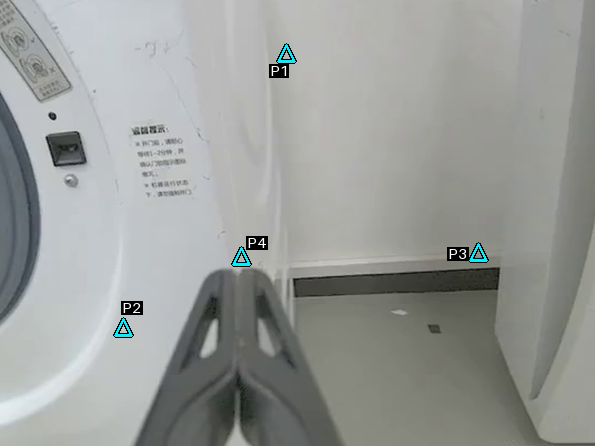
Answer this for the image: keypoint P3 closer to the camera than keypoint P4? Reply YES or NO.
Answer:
NO
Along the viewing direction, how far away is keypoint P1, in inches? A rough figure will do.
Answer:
~32 inches
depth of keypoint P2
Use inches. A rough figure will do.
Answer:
~15 inches
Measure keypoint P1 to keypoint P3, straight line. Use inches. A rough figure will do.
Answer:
~18 inches
